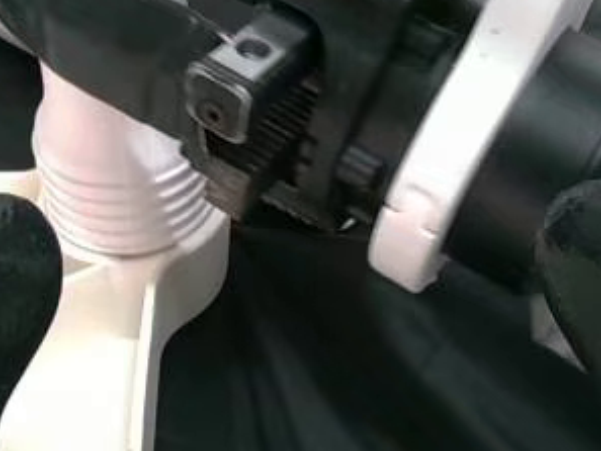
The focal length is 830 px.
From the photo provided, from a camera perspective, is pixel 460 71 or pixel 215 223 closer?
pixel 460 71

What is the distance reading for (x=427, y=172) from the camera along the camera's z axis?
136 mm

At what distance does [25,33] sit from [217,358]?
8.7 cm

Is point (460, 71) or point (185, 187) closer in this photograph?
point (460, 71)

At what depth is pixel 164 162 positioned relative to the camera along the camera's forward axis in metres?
0.179

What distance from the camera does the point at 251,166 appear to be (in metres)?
0.143

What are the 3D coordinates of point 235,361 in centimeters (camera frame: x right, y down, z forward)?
(-1.5, 3.2, 19.3)

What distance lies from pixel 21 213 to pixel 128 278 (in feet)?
0.335

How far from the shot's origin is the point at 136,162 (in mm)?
177

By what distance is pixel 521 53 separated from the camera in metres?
0.128

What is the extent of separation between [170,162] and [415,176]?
0.215ft

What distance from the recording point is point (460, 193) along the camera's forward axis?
0.135 metres

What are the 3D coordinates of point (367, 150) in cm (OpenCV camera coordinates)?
(1.1, -1.3, 14.2)

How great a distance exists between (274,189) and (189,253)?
0.044 metres

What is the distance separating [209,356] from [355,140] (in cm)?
7.5

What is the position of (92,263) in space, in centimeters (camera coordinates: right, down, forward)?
(-5.0, 0.9, 19.3)

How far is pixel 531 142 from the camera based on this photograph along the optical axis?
0.131m

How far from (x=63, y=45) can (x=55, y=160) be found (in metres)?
0.039

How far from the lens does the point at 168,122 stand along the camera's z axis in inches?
5.76

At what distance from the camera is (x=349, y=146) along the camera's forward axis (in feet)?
0.469
